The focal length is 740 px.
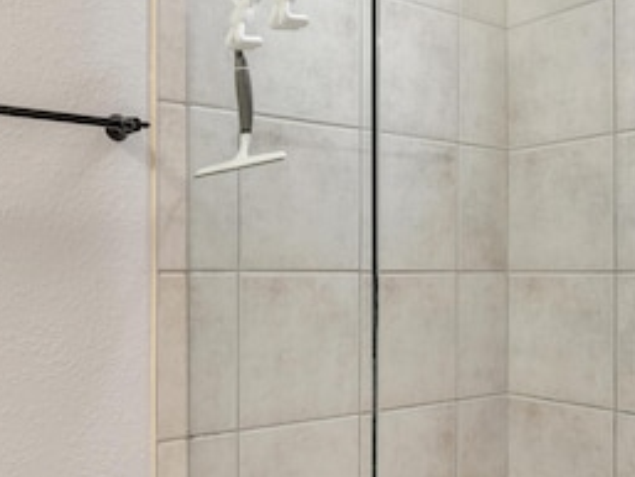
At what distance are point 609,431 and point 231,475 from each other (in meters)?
0.64

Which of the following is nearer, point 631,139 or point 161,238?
point 631,139

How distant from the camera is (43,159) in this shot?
1194mm

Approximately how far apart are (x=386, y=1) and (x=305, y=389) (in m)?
0.66

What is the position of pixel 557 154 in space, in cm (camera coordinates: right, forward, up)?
(36, 114, 12)

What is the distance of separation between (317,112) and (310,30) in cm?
13

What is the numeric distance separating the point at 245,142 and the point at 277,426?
0.50 meters

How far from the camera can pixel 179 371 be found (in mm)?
1324

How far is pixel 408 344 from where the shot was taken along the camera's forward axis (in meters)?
1.21

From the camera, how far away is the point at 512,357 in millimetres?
1185

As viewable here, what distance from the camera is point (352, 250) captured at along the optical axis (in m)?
1.23

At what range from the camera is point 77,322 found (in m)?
1.22

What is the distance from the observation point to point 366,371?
1228 mm

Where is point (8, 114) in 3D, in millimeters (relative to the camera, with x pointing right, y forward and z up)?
(-482, 1133, 190)

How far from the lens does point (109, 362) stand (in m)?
1.25

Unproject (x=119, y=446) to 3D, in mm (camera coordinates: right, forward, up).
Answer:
(-348, 1254, -364)

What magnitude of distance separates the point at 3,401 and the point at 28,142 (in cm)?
42

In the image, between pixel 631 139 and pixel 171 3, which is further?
pixel 171 3

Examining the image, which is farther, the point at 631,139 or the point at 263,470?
the point at 263,470

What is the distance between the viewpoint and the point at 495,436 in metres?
1.21

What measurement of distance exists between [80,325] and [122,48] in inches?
19.1
